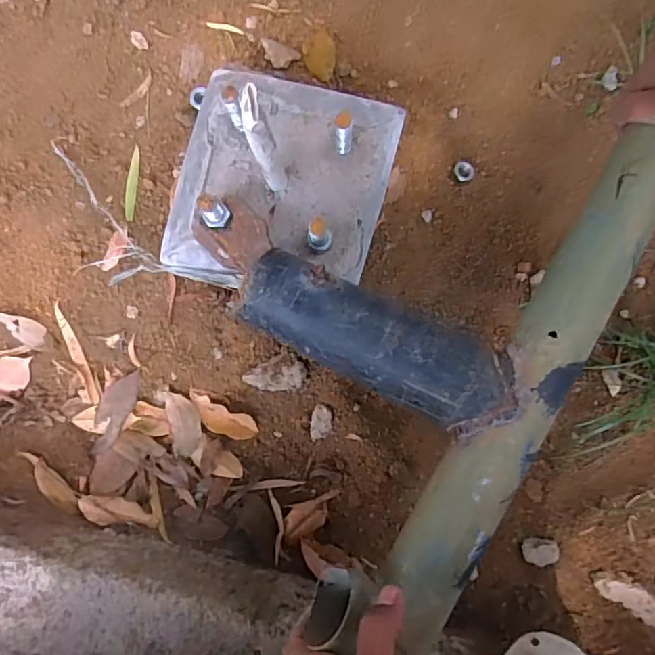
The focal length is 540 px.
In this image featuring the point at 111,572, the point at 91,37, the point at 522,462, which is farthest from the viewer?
the point at 91,37

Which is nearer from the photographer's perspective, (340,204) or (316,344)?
(316,344)

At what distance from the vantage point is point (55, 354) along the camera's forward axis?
571 mm

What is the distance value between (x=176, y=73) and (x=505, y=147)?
1.246ft

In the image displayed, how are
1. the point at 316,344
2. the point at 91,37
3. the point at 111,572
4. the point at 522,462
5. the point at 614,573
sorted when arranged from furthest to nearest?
the point at 91,37 → the point at 614,573 → the point at 111,572 → the point at 316,344 → the point at 522,462

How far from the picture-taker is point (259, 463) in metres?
0.586

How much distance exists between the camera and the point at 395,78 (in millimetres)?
619

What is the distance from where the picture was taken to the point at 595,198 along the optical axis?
1.348 ft

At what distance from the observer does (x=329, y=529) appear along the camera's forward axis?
56.9 cm

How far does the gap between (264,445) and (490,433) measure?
28.4cm

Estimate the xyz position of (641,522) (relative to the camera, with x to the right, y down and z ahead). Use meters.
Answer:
(0.316, 0.196, 0.540)

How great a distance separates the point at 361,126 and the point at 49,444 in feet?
1.508

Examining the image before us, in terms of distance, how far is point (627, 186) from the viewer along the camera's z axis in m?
0.398

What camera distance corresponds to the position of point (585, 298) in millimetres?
385

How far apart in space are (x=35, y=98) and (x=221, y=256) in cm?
30.7

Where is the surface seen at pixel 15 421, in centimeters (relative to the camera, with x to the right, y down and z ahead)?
(-32.6, 9.8, 56.1)

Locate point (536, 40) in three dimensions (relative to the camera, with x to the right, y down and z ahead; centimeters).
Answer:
(24.1, -33.0, 61.9)

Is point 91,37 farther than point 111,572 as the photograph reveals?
Yes

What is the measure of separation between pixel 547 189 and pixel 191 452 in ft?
1.597

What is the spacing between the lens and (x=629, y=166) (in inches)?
15.79

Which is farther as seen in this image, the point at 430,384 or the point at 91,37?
the point at 91,37

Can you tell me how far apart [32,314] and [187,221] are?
0.205m

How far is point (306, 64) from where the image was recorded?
2.006 feet
